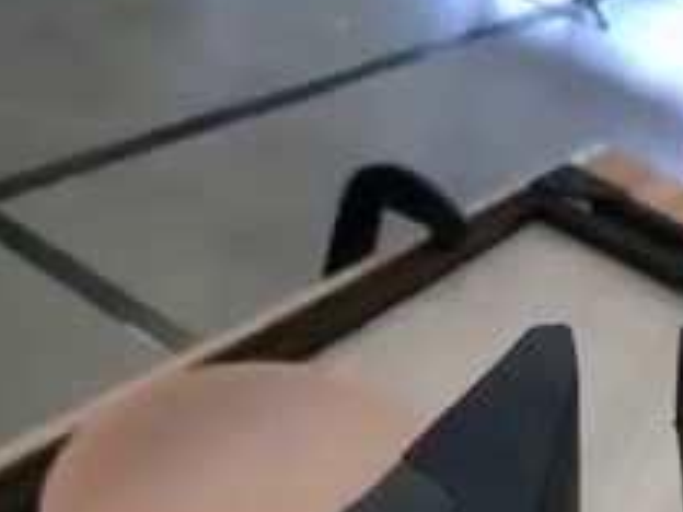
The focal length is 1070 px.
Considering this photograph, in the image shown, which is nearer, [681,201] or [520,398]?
[520,398]

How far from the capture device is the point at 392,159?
273.8cm

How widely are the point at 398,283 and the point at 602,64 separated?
329.5 centimetres

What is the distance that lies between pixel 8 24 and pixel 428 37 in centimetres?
132.1

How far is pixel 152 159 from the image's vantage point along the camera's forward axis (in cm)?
245.6

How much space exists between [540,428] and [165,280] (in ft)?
6.595

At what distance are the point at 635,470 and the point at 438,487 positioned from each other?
0.534m

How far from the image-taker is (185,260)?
2134 mm

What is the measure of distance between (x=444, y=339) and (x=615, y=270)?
0.187 m

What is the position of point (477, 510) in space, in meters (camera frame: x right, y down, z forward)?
(0.009, 0.016, 0.069)

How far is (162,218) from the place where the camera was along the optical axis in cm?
224.3

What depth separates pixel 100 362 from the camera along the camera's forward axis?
1.834m

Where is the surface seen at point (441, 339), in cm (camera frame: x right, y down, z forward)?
(6.3, 5.0, 64.9)

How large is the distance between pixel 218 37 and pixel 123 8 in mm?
292

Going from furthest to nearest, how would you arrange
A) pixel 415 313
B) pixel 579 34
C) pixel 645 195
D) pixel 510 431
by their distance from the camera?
pixel 579 34 > pixel 645 195 > pixel 415 313 > pixel 510 431

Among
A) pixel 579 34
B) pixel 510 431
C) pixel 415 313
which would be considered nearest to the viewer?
pixel 510 431

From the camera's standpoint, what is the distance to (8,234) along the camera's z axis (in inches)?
82.36

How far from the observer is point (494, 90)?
328.7 centimetres

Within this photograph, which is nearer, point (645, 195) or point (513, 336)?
point (513, 336)

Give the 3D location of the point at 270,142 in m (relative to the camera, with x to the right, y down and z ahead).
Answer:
(-0.160, -0.277, 2.638)

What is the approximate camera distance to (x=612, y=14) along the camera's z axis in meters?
4.318

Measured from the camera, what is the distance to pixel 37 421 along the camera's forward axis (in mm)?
1693

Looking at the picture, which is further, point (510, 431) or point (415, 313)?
point (415, 313)
